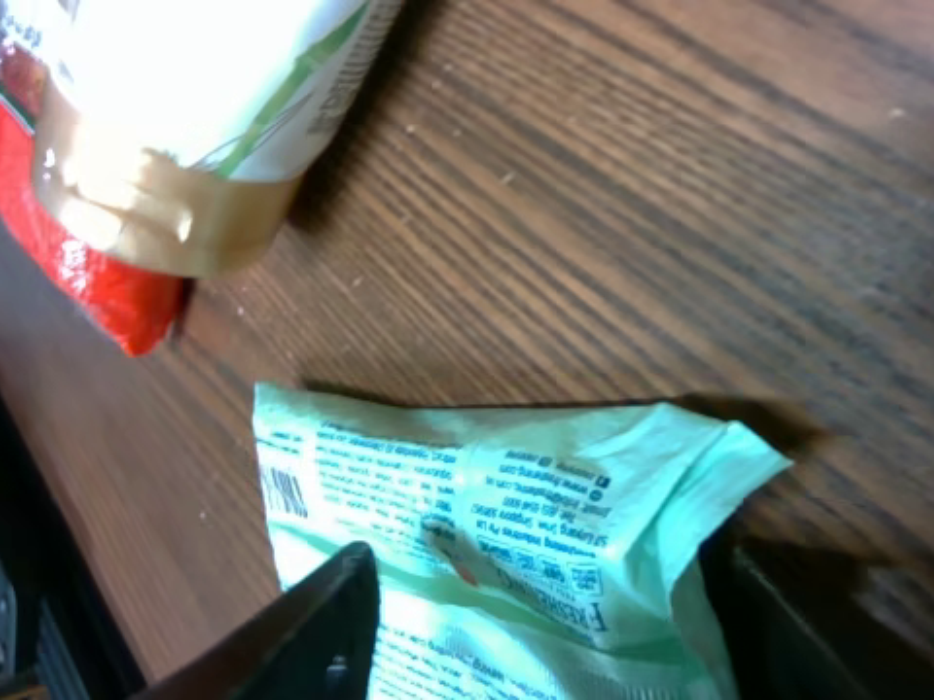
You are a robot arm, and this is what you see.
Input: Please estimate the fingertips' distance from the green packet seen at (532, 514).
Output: 1.0 centimeters
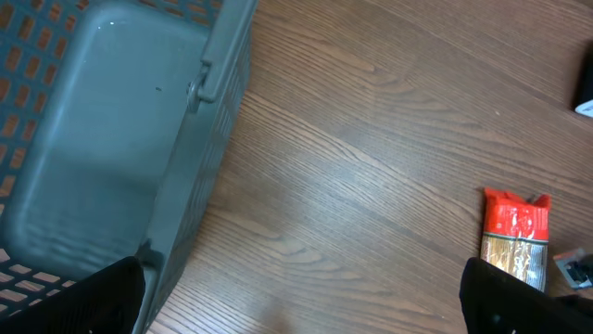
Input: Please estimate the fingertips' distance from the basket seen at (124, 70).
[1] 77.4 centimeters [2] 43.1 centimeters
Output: 2
